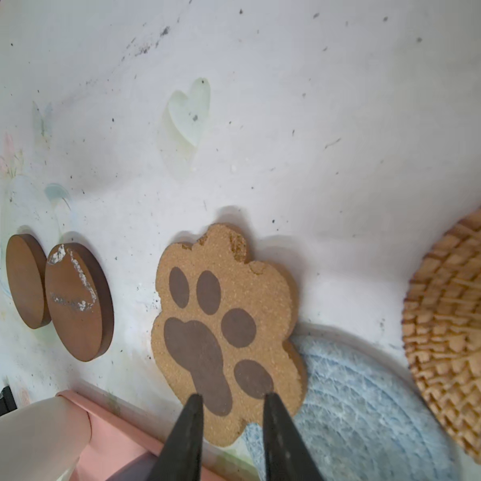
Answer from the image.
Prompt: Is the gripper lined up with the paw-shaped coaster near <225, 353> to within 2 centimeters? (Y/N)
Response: N.

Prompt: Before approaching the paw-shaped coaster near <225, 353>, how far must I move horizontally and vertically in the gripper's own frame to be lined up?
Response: Left: 0.6 centimeters, down: 3.7 centimeters.

